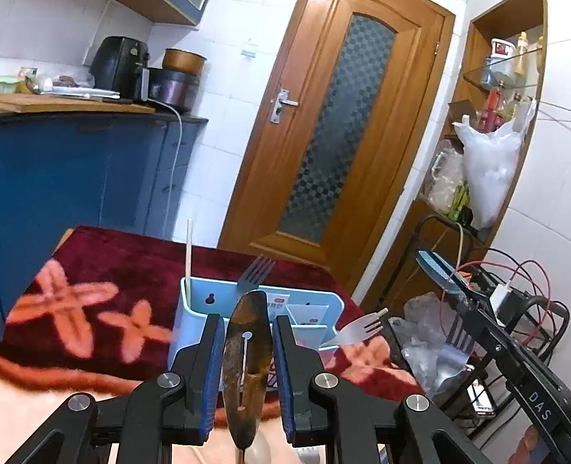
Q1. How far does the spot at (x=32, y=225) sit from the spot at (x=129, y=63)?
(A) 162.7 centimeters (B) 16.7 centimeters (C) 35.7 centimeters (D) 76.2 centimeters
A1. (D)

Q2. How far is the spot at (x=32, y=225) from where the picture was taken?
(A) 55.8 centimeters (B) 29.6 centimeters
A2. (A)

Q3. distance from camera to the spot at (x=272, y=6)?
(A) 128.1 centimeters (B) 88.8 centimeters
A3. (A)

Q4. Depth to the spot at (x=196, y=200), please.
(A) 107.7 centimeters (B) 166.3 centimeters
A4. (B)

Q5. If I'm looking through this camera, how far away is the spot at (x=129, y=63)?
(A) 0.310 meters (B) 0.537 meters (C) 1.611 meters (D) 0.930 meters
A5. (D)

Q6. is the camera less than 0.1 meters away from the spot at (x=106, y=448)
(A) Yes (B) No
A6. (A)

